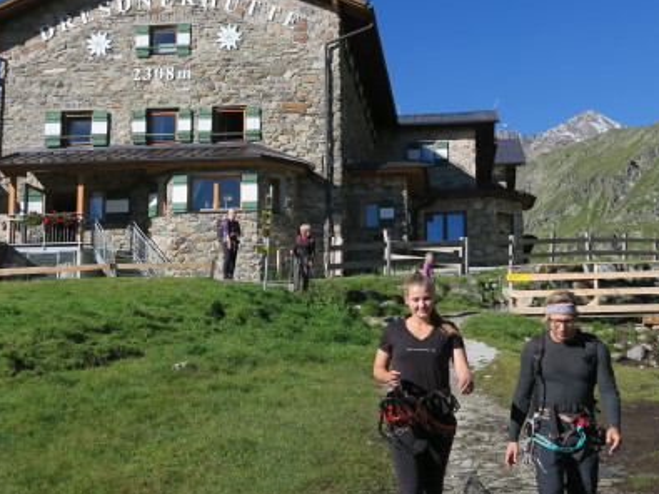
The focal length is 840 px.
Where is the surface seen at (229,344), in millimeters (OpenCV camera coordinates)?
(-1800, 1756, 15165)

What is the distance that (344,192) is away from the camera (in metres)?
31.2

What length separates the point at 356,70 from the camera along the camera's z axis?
3502cm

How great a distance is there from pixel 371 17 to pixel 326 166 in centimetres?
582

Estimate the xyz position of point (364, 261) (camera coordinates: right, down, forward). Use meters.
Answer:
(1.21, 0.49, 29.10)

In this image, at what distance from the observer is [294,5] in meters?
31.4

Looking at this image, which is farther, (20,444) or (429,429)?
(20,444)

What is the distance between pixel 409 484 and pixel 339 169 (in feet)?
82.5

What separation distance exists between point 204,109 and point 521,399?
86.0ft

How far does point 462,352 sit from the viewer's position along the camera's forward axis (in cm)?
601

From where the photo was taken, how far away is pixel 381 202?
107ft

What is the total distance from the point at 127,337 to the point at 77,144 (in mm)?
18352

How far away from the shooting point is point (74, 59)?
32227 mm

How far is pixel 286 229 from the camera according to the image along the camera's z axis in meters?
29.1

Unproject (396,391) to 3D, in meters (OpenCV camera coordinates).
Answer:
(0.47, 1.01, 5.87)

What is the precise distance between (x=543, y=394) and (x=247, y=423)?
513 cm

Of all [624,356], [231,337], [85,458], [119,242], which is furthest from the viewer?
[119,242]

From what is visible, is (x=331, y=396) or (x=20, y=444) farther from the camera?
(x=331, y=396)

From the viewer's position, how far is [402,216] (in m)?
32.5

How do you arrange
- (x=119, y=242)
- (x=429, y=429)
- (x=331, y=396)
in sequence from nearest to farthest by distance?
(x=429, y=429), (x=331, y=396), (x=119, y=242)

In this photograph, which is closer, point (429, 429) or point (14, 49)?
point (429, 429)

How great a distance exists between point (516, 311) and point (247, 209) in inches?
388

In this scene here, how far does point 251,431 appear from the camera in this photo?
9.93 meters
